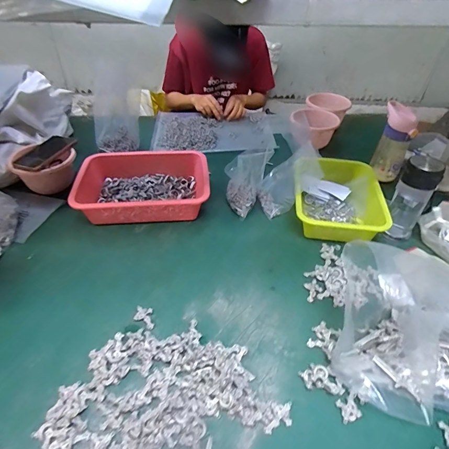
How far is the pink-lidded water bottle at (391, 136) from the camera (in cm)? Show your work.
Endpoints: (405, 105), (382, 182)
Real span ≈ 21.2 cm
Span in the image = √((405 − 382)² + (182 − 105)²) = 80 px
Focal length ≈ 320 px
Depth = focal length × real span ÷ span in the image = 320 × 21.2 ÷ 80 = 84.8 cm
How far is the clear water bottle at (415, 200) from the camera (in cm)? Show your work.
Endpoints: (429, 156), (395, 238)
Real span ≈ 18.5 cm
Span in the image = √((429 − 395)² + (238 − 156)²) = 89 px
Depth = focal length × real span ÷ span in the image = 320 × 18.5 ÷ 89 = 66.5 cm
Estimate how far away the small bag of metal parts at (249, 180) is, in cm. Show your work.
Endpoints: (269, 149), (242, 219)
Real span ≈ 17.6 cm
Span in the image = √((269 − 242)² + (219 − 149)²) = 75 px
Depth = focal length × real span ÷ span in the image = 320 × 17.6 ÷ 75 = 75.1 cm
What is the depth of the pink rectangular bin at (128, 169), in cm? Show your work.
Endpoints: (68, 193), (210, 187)
Real span ≈ 34.7 cm
Span in the image = √((210 − 68)² + (193 − 187)²) = 142 px
Depth = focal length × real span ÷ span in the image = 320 × 34.7 ÷ 142 = 78.2 cm
